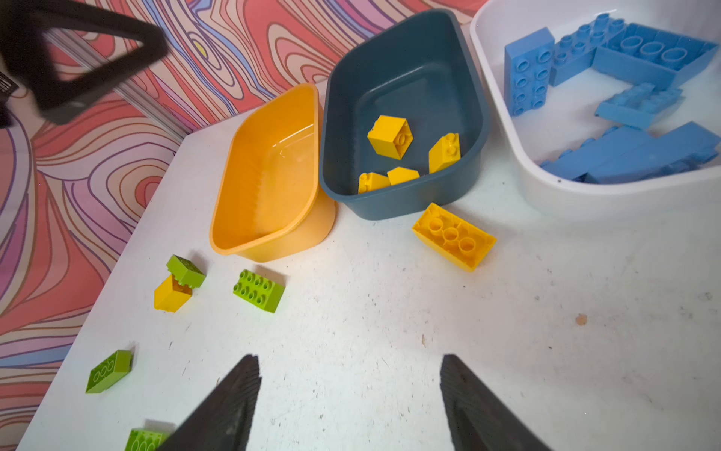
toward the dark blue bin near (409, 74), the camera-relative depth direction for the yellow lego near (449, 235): farther
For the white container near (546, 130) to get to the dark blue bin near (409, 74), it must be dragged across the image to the left.
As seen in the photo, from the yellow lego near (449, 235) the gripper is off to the left.
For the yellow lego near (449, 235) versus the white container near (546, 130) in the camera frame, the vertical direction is down.
